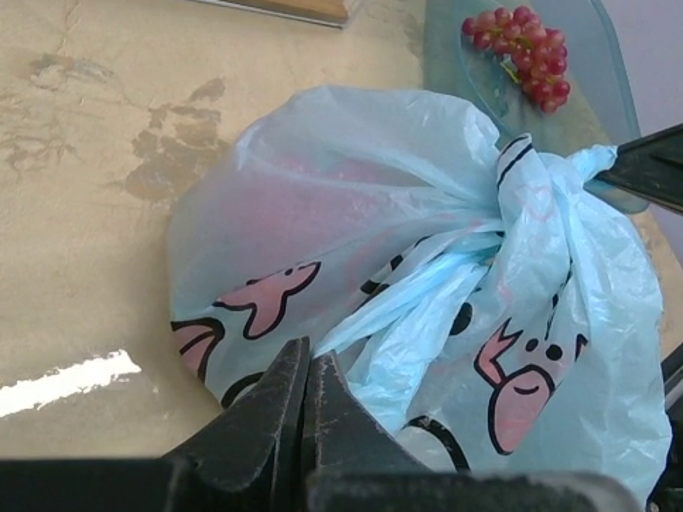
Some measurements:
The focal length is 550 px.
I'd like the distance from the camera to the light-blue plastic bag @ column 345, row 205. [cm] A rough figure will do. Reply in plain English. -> From the viewpoint of this photo, the light-blue plastic bag @ column 345, row 205 is 21 centimetres away.
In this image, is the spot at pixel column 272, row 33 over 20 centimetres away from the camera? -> Yes
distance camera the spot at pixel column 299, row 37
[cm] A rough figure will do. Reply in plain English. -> The spot at pixel column 299, row 37 has a depth from the camera of 44 centimetres.
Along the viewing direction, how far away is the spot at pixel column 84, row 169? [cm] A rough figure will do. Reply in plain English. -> The camera sees the spot at pixel column 84, row 169 at a depth of 30 centimetres.
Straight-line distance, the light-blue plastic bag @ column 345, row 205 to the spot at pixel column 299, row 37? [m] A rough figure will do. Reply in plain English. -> Measured point to point, the light-blue plastic bag @ column 345, row 205 and the spot at pixel column 299, row 37 are 0.28 metres apart.
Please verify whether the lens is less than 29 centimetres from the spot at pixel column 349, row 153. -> Yes
